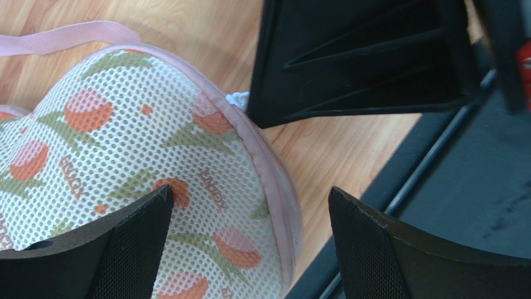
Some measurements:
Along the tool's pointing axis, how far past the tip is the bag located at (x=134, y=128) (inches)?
0.9 inches.
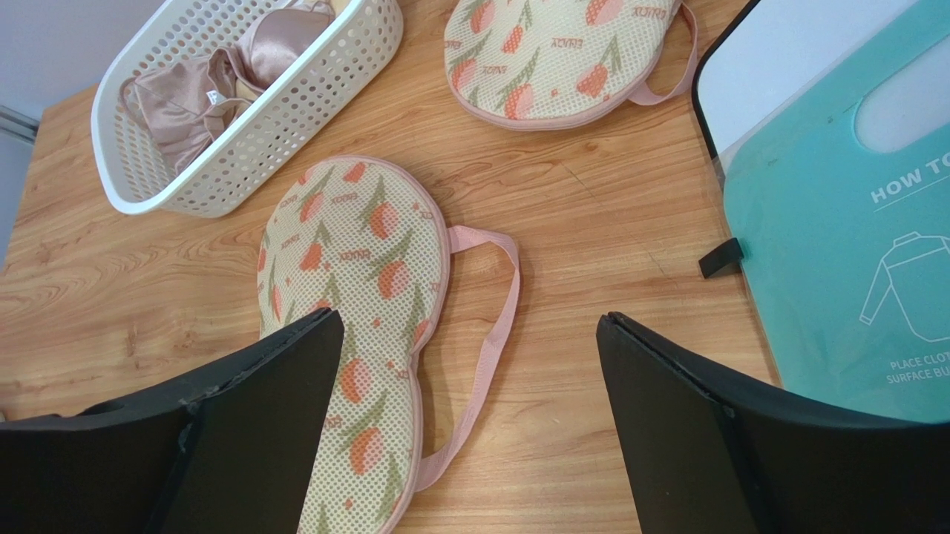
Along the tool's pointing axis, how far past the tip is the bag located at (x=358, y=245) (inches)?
6.2 inches.
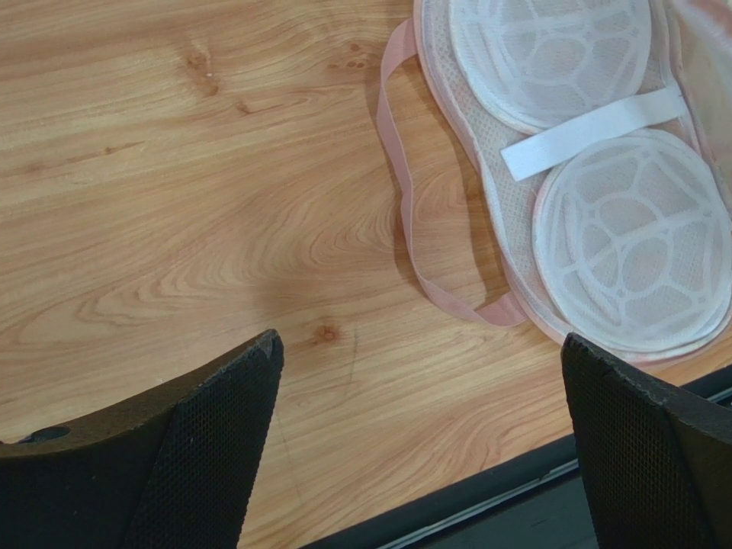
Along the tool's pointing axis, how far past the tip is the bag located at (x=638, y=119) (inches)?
8.4 inches.
